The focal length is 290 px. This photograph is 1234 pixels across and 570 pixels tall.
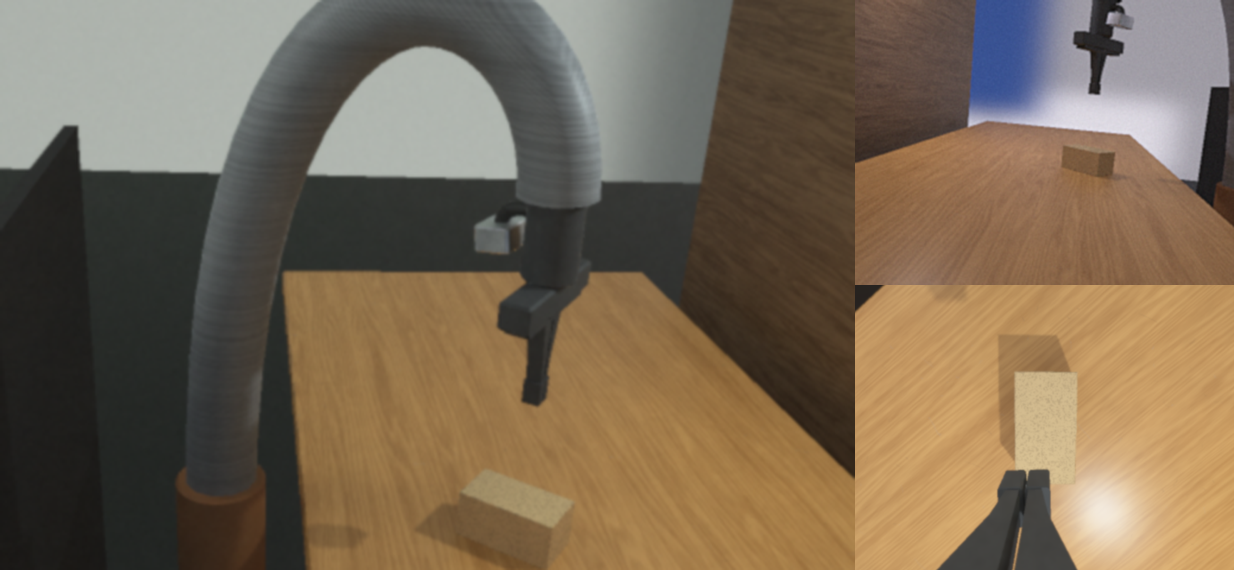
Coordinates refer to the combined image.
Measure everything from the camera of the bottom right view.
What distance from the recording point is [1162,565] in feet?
1.060

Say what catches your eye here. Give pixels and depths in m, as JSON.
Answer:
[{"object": "box", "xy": [1046, 423], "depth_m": 0.248}]

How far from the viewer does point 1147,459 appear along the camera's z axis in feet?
0.999

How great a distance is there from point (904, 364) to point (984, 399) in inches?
3.37

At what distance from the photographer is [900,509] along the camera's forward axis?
309 mm

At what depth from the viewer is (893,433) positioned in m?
0.297

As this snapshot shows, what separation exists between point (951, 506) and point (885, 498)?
2.74 inches

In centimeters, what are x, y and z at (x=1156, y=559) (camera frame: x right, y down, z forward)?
(12.5, 14.6, 32.2)

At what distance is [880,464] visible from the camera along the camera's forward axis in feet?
0.990

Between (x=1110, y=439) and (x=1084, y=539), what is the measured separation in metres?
0.115

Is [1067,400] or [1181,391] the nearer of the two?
[1067,400]

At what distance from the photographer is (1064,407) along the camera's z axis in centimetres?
24.6

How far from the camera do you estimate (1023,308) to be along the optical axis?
0.279 meters

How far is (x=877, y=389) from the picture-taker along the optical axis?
290 mm

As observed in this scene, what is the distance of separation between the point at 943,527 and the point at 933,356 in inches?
7.09

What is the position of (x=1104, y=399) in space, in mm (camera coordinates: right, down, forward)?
(61, -29, 294)
